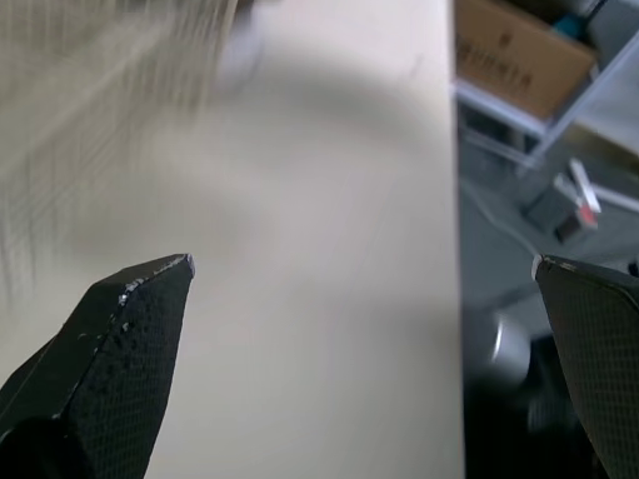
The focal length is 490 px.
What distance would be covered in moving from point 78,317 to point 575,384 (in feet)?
0.273

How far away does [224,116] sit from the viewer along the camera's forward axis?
12.96 inches

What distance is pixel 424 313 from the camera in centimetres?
28.6

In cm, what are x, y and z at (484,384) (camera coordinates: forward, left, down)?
(42.0, -14.1, 12.4)

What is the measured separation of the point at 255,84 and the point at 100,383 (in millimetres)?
332

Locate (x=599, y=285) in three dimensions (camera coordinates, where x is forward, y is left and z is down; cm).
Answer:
(7.9, -4.5, 0.7)

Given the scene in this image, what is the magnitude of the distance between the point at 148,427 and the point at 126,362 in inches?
0.53

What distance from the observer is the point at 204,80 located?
29.5cm

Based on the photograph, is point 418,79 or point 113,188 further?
point 418,79

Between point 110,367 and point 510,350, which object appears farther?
point 510,350

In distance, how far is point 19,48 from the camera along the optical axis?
28.1cm

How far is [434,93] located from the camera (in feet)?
1.520

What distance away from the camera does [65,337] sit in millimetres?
65

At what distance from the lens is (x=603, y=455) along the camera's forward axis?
0.078m

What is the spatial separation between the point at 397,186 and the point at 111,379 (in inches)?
11.98

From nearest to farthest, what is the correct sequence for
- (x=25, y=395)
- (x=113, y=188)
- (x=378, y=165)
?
1. (x=25, y=395)
2. (x=113, y=188)
3. (x=378, y=165)

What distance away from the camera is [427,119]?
429 millimetres

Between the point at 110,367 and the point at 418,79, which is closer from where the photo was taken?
the point at 110,367

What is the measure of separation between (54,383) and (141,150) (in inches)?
9.67

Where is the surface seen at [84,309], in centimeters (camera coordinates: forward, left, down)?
(7.0, 3.4, 1.0)

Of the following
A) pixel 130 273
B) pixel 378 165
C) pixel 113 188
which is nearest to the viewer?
pixel 130 273

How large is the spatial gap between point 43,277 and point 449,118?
0.355 m

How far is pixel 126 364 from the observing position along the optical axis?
7.0 centimetres
